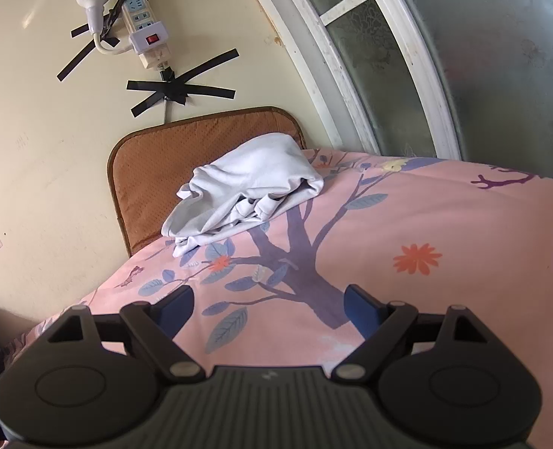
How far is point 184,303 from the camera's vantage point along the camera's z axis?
0.356ft

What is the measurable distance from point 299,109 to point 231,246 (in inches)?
14.63

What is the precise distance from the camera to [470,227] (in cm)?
15.6

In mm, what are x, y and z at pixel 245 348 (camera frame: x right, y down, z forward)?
(-20, 80, 166)

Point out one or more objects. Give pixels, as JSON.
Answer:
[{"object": "wall", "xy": [30, 169]}]

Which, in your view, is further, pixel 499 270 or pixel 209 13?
pixel 209 13

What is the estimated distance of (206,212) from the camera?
339 millimetres

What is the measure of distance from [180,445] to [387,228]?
0.203 m

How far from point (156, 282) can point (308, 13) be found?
543 mm

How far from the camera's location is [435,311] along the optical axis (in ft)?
0.406

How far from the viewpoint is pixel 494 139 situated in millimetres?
261

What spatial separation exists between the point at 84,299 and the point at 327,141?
2.026ft

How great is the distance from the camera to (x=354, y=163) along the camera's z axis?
0.367 metres

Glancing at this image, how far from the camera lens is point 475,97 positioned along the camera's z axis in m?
0.253

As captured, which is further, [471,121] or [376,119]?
[376,119]

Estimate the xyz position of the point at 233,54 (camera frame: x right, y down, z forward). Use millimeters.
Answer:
(-83, -335, 469)

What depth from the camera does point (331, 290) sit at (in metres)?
0.177

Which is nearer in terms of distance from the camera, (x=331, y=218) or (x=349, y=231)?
(x=349, y=231)
